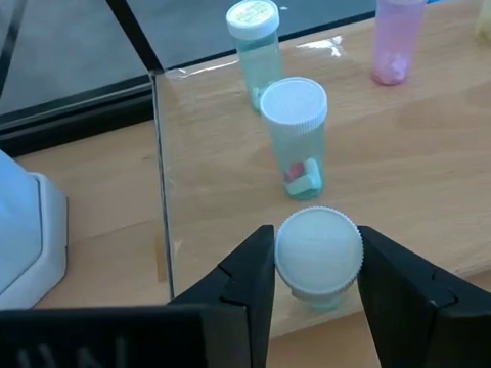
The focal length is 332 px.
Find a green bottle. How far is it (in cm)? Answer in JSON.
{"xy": [318, 256], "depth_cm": 9.7}
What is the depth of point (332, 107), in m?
0.208
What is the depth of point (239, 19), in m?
0.163
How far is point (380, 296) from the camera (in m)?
0.081
